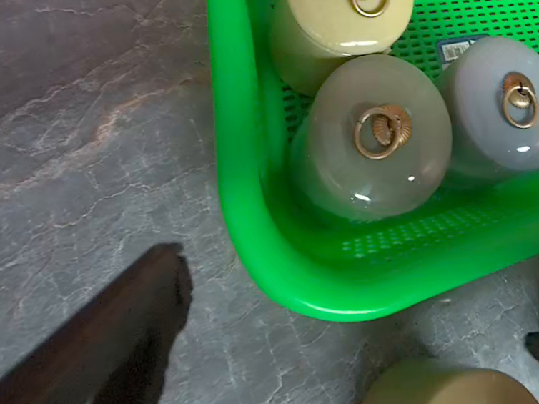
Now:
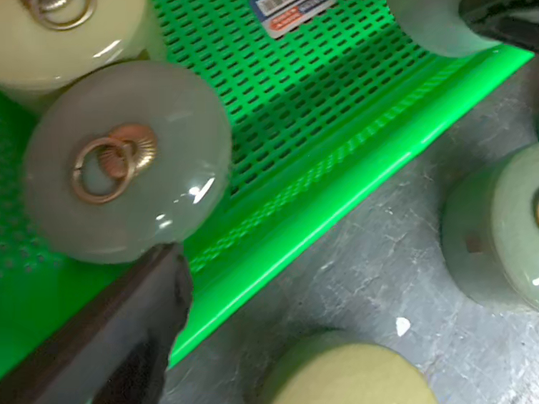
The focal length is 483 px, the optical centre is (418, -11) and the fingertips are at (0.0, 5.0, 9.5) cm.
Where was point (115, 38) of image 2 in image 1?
[388, 36]
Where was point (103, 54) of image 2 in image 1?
[377, 43]
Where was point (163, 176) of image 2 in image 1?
[409, 157]
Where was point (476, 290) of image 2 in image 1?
out of view
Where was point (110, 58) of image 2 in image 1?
[380, 48]
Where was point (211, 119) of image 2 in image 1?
[444, 128]
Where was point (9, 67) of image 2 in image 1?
[321, 28]
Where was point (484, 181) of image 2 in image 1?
out of view
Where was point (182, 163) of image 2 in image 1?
[422, 153]
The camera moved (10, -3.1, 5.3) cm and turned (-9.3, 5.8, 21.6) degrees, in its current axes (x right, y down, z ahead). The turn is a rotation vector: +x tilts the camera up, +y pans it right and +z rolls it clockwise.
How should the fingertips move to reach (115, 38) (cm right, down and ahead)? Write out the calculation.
Match in image 1: (388, 36)
Lens distortion: small
Corrected for the turn = (388, 36) rotated by (9.3, -5.8, -21.6) degrees = (345, -24)
Shift in x = 345 - 115 = 230 px
Pixels from centre = 345 - 418 = -73 px
Depth = (focal length * move right - pixels from centre * move ahead) / shift = (483 * 10 - (-73) * 5.3) / 230 = (4830 - (-386.9)) / 230 = 5216.9 / 230 = 22.7 cm
Right of the camera = (x - centre x) * depth / focal length = (115 - 418) * 22.7 / 483 = -14.2 cm
Down from the camera = (y - centre y) * depth / focal length = (38 - (-11)) * 22.7 / 483 = 2.3 cm
From the fingertips = (right, down, depth) - fingertips = (-14.2, 2.3, 22.7) - (0.0, 5.0, 9.5) = (-14.2, -2.7, 13.2) cm
Would closing now pinch that exact spot? no
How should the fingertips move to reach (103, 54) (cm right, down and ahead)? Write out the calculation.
Match in image 1: (377, 43)
Lens distortion: small
Corrected for the turn = (377, 43) rotated by (9.3, -5.8, -21.6) degrees = (337, -13)
Shift in x = 337 - 103 = 234 px
Pixels from centre = 337 - 418 = -81 px
Depth = (focal length * move right - pixels from centre * move ahead) / shift = (483 * 10 - (-81) * 5.3) / 234 = (4830 - (-429.3)) / 234 = 5259.3 / 234 = 22.5 cm
Right of the camera: about -14.7 cm
Down from the camera: about 2.8 cm
From the fingertips = (right, down, depth) - fingertips = (-14.7, 2.8, 22.5) - (0.0, 5.0, 9.5) = (-14.7, -2.2, 13.0) cm
Would closing now pinch that exact spot? no
